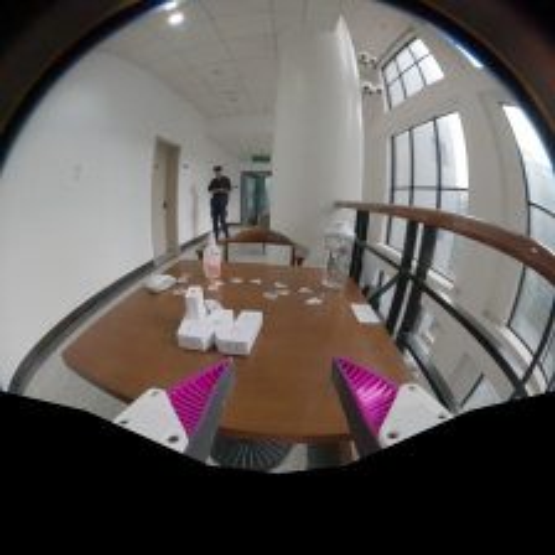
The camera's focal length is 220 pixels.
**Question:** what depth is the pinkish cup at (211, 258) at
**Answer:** ~661 millimeters

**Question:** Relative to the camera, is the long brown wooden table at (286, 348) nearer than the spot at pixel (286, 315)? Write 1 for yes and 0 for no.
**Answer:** 1

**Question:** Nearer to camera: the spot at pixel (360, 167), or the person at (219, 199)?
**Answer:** the spot at pixel (360, 167)

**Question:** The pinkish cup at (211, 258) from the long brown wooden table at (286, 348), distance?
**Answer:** ~400 millimeters

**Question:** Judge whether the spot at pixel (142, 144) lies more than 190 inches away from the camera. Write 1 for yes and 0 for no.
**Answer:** 0

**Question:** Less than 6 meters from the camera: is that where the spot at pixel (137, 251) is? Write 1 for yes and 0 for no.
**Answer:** 1

